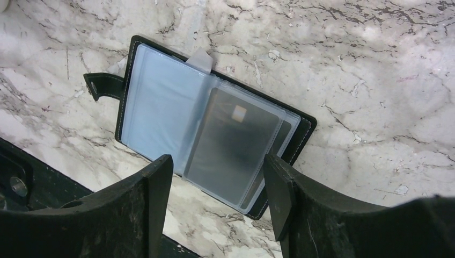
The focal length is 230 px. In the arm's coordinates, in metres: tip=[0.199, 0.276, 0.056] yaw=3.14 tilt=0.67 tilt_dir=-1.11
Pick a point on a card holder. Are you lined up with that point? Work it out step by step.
Card holder: at (174, 114)
Going straight down, the gripper lands at: (234, 142)
Error right in the image ~ -0.051 m
Error up in the image ~ 0.019 m
Image right, in the arm's axes = (cos(yaw), sin(yaw)) = (cos(3.14), sin(3.14)) = (-1.000, 0.002)
Image up, in the arm's axes = (-sin(yaw), cos(yaw)) = (-0.002, -1.000)
Move = error right * image right + error up * image up = -0.051 * (-1.000, 0.002) + 0.019 * (-0.002, -1.000) = (0.051, -0.019) m
Target = tip + move = (0.199, 0.276) + (0.051, -0.019) = (0.250, 0.257) m
Length of the move = sqrt(0.051**2 + (-0.019)**2) = 0.054 m
Lined up (within 0.02 m)? 0.054 >= 0.02, so no
